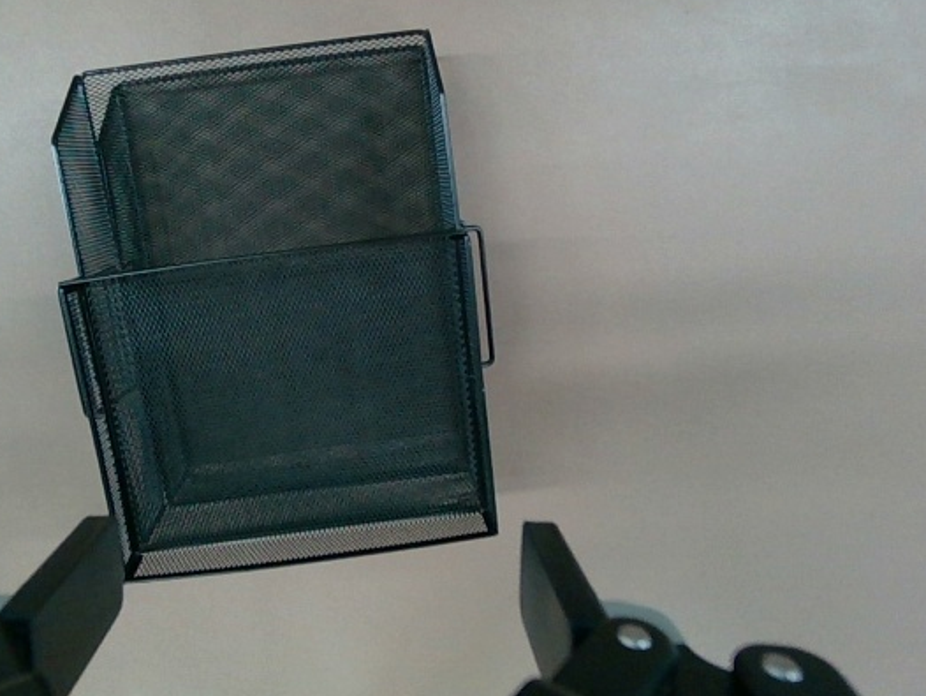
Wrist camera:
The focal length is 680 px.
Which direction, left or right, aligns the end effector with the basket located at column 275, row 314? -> Left
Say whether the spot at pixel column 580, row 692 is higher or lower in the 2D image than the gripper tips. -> Lower
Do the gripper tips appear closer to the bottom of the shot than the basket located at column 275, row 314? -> Yes
